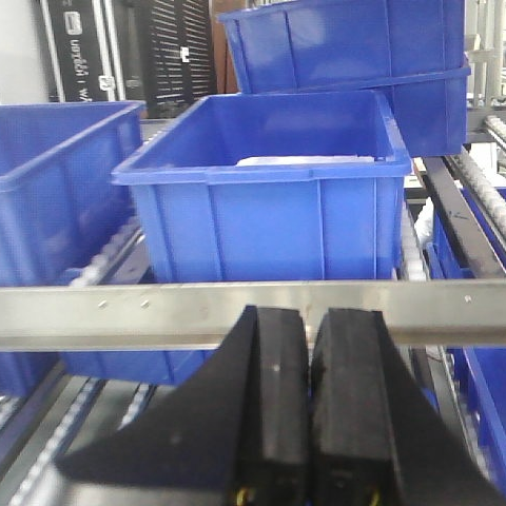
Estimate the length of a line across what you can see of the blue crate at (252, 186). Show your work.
Real size ≈ 32.6 cm
Opposite edges: (132, 188), (402, 184)
Apparent size = sqrt((402 - 132)^2 + (188 - 184)^2) = 270 px
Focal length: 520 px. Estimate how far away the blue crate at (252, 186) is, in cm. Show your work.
Distance = focal length * real size / apparent size = 520 * 32.6 / 270 = 62.8 cm
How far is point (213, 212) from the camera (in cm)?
63.8
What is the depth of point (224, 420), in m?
0.07
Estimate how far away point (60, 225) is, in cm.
74.7
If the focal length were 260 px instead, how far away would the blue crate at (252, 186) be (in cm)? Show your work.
Distance = focal length * real size / apparent size = 260 * 32.6 / 270 = 31.4 cm
